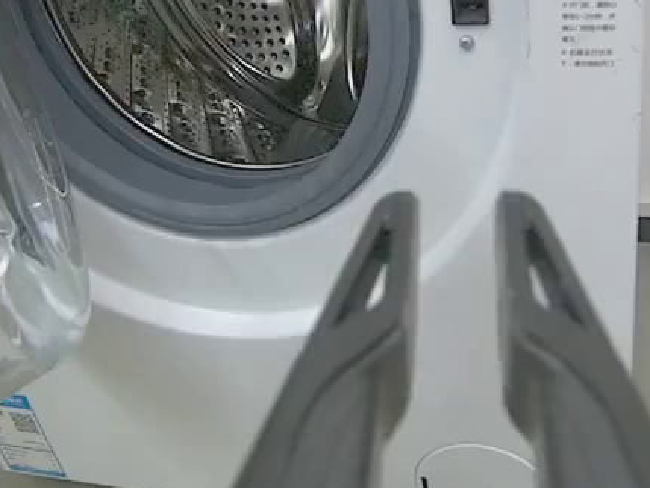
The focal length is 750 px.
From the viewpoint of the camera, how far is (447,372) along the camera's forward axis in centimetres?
54.3

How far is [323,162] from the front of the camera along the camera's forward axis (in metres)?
0.502

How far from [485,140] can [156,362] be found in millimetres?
343

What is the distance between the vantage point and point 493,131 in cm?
44.6

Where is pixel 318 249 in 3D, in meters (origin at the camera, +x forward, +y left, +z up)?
(0.546, 0.002, -0.003)

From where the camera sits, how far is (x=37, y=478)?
33.15 inches

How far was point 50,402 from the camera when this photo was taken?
0.724m

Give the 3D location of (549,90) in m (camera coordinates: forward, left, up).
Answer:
(0.402, -0.127, 0.087)

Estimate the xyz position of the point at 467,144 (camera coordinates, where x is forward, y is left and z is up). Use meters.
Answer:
(0.459, -0.090, 0.063)

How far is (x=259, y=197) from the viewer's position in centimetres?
54.9

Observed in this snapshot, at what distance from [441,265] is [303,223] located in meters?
0.108

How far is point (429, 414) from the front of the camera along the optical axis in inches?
22.40

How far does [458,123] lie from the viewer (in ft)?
1.488

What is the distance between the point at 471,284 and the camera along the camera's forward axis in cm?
49.2
